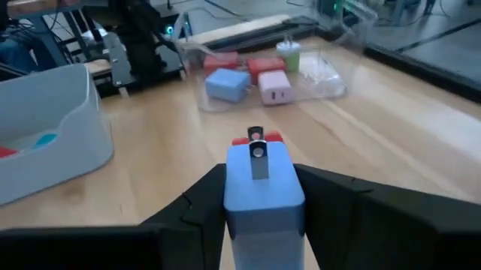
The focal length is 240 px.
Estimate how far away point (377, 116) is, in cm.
31.6
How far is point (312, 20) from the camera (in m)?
0.555
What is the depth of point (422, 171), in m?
0.245
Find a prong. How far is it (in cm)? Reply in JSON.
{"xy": [258, 161], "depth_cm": 9.5}
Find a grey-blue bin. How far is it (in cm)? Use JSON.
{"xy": [45, 135], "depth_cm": 31.9}
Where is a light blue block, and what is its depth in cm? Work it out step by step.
Location: (263, 202)
Edge pixels: (224, 198), (304, 198)
Apparent size = 304 - 224 = 80 px
Real size ≈ 2.7 cm
Distance = focal length · real size / apparent size = 240 · 2.7 / 80 = 8.1 cm
